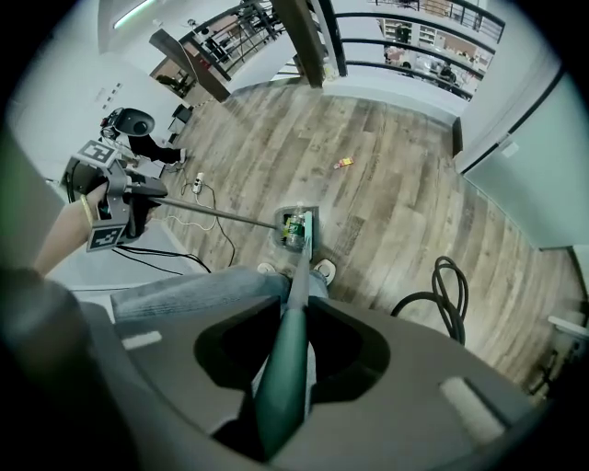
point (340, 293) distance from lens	70.9 cm
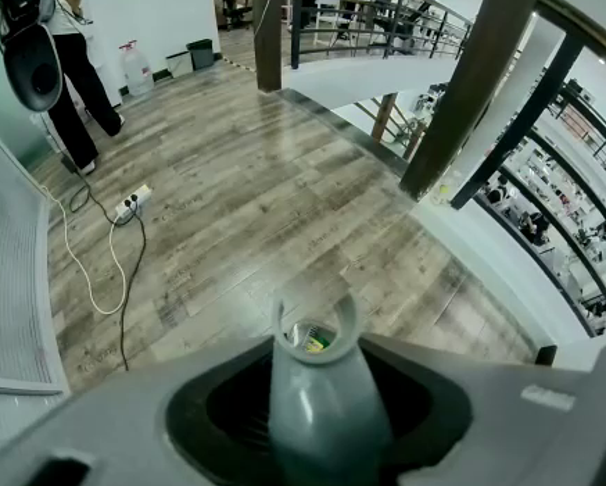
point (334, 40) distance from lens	209.8 cm
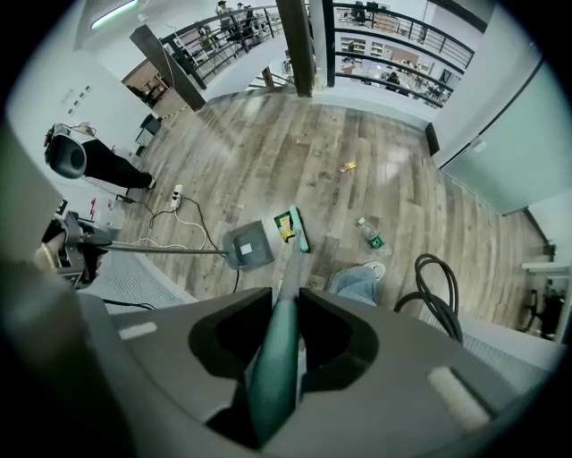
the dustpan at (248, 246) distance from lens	81.0 cm
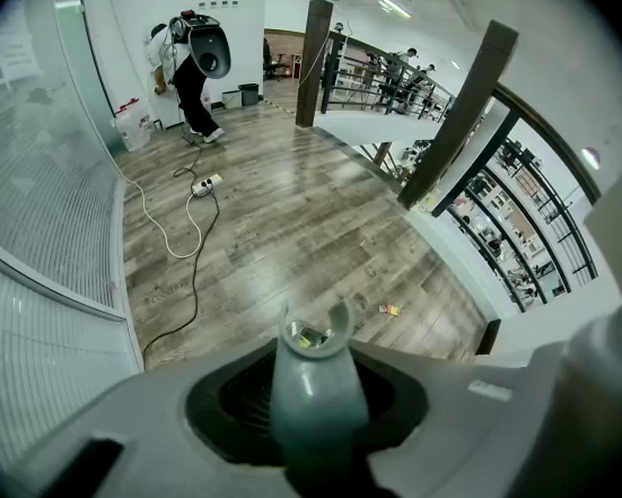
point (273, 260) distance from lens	86.5 cm
